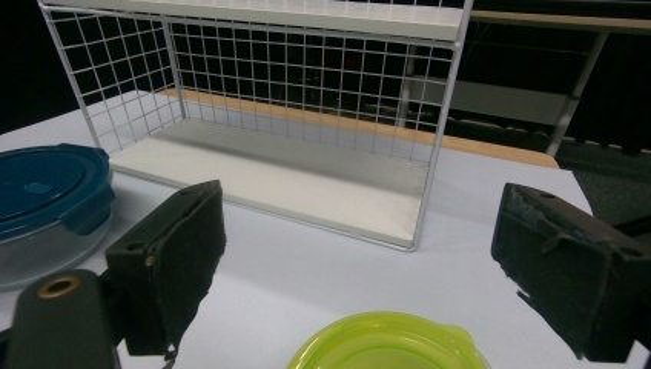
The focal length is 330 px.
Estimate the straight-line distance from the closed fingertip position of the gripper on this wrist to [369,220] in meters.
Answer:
0.23

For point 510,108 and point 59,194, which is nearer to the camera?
point 59,194

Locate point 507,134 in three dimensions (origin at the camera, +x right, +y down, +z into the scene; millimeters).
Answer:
(1094, -298, 1992)

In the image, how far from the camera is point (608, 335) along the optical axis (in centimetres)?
6.3

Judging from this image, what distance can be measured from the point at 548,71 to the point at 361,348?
1.96 meters

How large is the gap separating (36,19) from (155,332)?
1400mm

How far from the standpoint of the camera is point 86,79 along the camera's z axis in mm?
1196

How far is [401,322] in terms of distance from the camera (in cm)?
18.5

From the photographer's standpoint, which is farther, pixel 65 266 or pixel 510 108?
pixel 510 108

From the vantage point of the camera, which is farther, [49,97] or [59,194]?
[49,97]

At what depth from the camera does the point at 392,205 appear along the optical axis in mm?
358

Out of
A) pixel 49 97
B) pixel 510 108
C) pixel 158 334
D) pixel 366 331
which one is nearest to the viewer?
pixel 158 334

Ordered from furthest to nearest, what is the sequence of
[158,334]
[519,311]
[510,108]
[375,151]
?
[510,108] → [375,151] → [519,311] → [158,334]

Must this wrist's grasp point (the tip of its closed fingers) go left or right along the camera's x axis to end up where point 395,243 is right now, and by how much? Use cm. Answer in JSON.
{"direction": "right", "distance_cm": 5.8}

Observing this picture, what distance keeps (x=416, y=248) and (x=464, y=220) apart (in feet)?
0.25

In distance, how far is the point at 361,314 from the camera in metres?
0.19

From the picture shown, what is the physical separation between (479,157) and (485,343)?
31.0 cm

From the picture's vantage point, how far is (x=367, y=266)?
0.993 feet

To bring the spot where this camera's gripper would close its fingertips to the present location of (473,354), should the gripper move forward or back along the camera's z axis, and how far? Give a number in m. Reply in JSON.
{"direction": "forward", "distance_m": 0.059}

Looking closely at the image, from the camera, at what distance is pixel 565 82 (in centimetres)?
165.9

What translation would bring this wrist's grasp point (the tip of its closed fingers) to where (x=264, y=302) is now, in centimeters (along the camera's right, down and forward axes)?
(-5.7, 8.8, 15.4)

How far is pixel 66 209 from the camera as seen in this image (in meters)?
0.26

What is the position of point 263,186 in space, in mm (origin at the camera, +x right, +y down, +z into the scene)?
(-70, 3, 380)

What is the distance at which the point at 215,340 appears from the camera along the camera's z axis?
0.781ft

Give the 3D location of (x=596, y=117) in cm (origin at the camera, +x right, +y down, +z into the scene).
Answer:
(153.0, -37.5, 186.6)

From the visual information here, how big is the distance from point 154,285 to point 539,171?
515mm

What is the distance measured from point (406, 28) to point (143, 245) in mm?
208
